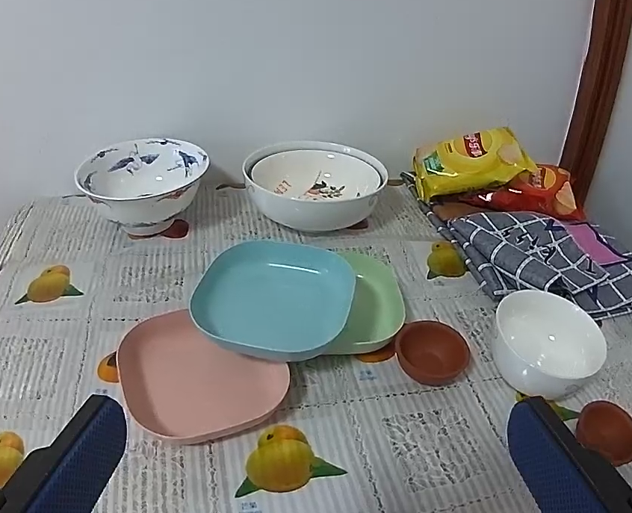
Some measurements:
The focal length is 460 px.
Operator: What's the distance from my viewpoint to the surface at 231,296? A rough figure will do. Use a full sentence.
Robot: The scene depth at the surface at 231,296 is 434 mm.
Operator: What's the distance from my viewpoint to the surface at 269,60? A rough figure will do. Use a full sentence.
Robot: The scene depth at the surface at 269,60 is 611 mm.
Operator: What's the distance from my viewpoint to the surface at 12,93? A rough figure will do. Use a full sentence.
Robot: The scene depth at the surface at 12,93 is 538 mm.
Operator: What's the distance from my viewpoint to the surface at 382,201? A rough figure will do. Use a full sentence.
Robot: The scene depth at the surface at 382,201 is 687 mm.
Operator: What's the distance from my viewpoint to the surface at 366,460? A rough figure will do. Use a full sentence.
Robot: The scene depth at the surface at 366,460 is 340 mm.
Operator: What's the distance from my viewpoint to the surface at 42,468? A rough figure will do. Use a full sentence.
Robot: The scene depth at the surface at 42,468 is 72 mm.
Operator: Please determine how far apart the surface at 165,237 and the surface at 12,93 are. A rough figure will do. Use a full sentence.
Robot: The vector from the surface at 165,237 to the surface at 12,93 has a length of 334 mm.
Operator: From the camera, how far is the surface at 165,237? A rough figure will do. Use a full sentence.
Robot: The camera sees the surface at 165,237 at a depth of 570 mm.
